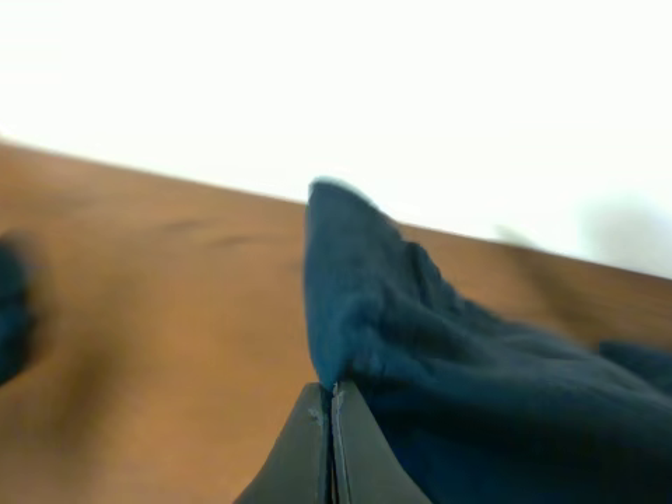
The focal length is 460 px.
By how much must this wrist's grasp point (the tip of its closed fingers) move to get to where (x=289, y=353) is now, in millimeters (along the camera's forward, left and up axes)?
(361, 45, -67)

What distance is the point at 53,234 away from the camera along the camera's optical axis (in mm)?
644

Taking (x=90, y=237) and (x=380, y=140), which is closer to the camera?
(x=380, y=140)

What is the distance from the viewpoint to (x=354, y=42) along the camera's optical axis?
1.177 feet

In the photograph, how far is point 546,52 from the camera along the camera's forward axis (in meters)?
0.303

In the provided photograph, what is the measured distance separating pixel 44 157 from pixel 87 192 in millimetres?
175

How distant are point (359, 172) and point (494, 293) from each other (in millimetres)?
184

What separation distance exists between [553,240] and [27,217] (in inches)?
28.63

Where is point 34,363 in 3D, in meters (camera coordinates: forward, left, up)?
(0.506, 0.343, -0.127)

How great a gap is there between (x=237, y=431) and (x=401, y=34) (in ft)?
1.195

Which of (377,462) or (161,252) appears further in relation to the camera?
(161,252)

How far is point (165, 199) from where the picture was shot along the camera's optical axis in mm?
646

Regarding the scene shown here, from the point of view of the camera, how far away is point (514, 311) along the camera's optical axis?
1.442 feet

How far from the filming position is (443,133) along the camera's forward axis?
1.281 ft

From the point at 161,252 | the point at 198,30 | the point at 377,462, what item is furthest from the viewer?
the point at 161,252

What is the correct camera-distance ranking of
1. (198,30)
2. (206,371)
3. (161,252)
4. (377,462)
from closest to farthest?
(377,462) → (198,30) → (206,371) → (161,252)

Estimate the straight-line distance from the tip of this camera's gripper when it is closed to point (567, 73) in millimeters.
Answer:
308

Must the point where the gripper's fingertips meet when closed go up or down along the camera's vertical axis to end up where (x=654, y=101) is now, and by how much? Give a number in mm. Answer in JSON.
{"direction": "up", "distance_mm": 133}

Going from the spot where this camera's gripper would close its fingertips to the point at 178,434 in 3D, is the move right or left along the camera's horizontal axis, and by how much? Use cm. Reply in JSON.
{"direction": "left", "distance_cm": 14.6}

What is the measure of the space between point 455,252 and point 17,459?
1.607 feet

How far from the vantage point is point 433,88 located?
1.181ft

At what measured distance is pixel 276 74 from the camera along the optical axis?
16.53 inches

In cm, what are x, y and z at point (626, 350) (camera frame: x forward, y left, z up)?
(39.2, -24.9, -8.5)

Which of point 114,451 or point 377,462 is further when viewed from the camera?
point 114,451

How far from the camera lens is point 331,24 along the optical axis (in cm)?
35.8

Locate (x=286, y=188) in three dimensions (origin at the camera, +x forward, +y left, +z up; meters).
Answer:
(0.572, 0.063, 0.080)

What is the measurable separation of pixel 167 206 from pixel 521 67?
1.604 ft
